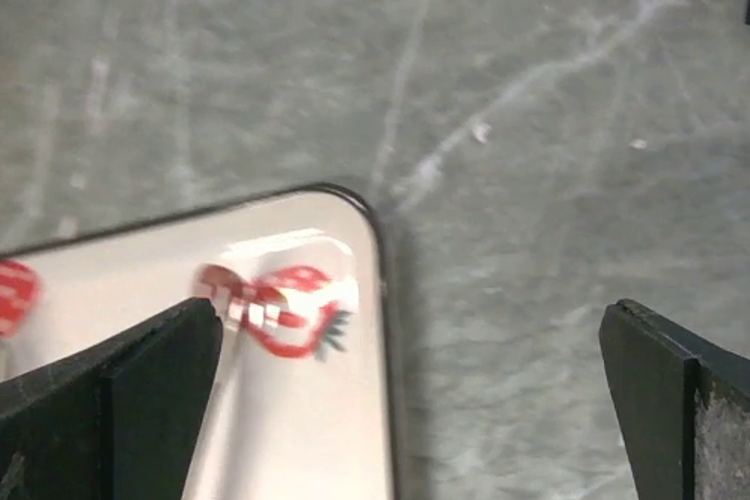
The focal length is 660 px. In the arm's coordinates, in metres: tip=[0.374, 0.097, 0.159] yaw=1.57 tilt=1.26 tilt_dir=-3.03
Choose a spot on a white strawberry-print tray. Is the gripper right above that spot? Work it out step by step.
White strawberry-print tray: at (291, 499)
Where the gripper would land: (533, 396)
Gap right in the picture ≈ -0.113 m
Gap up in the picture ≈ -0.042 m
Picture right, in the arm's axes = (cos(yaw), sin(yaw)) = (cos(1.57), sin(1.57)) = (0.001, 1.000)
Picture up, in the arm's axes = (-sin(yaw), cos(yaw)) = (-1.000, 0.001)
Move = gap right * picture right + gap up * picture up = -0.113 * (0.001, 1.000) + (-0.042) * (-1.000, 0.001) = (0.042, -0.113) m
New position = tip + move = (0.374, 0.097) + (0.042, -0.113) = (0.416, -0.016) m
Distance to move = sqrt(0.042^2 + (-0.113)^2) = 0.121 m
Lined up (within 0.02 m)? 0.121 >= 0.02, so no
